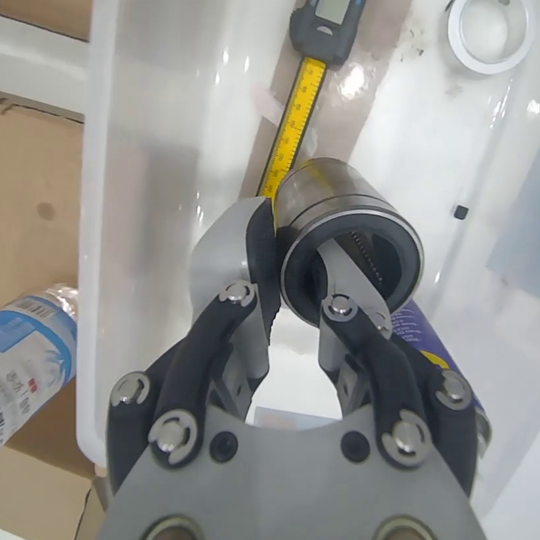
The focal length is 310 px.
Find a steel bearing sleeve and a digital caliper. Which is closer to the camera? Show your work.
Steel bearing sleeve: at (348, 225), depth: about 11.7 cm
Digital caliper: at (328, 10), depth: about 15.8 cm
Compare the depths: 11.7 < 15.8
Answer: steel bearing sleeve
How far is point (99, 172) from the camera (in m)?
0.11
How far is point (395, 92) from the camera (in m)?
0.18
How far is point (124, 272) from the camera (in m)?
0.14
